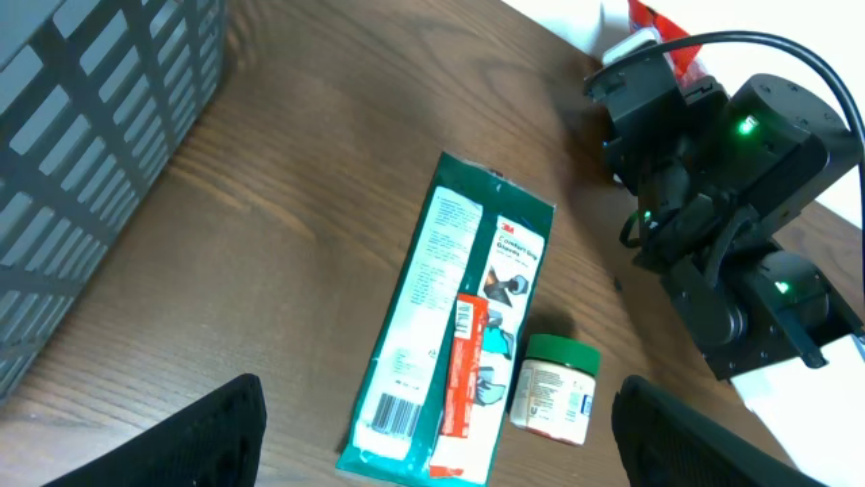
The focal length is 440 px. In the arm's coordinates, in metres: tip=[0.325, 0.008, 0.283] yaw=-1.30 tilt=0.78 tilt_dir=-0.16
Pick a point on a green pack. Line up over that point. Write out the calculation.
Green pack: at (484, 223)
Spot straight below the gripper: (295, 361)
Offset right in the image ≈ 0.166 m
Offset up in the image ≈ 0.134 m
Image right, in the arm's axes = (cos(yaw), sin(yaw)) = (cos(-1.30), sin(-1.30)) = (0.267, -0.964)
Image up, in the arm's axes = (-sin(yaw), cos(yaw)) = (0.964, 0.267)
Move = offset right * image right + offset up * image up = 0.166 * (0.267, -0.964) + 0.134 * (0.964, 0.267) = (0.173, -0.124) m
New position = tip + move = (0.325, 0.008) + (0.173, -0.124) = (0.498, -0.116) m
Distance to move = sqrt(0.173^2 + (-0.124)^2) = 0.213 m
Lined up to begin with (within 0.02 m)? 0.213 >= 0.02, so no
